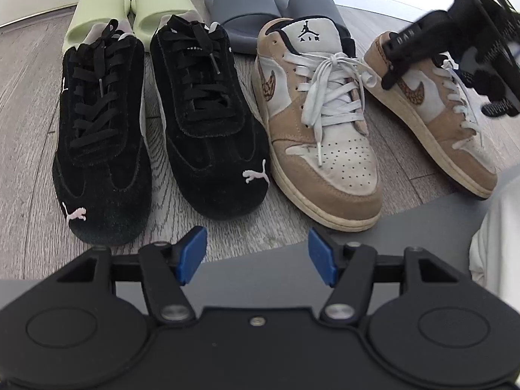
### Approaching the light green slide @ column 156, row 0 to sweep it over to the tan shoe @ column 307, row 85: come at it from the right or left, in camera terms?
Left.

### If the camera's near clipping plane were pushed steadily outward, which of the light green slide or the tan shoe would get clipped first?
The tan shoe.

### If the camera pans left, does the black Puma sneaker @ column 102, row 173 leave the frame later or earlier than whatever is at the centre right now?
Later.

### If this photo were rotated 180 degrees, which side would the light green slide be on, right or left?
Right.

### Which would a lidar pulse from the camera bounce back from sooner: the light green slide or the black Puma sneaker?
The black Puma sneaker.

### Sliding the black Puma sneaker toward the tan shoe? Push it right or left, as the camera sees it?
Right.

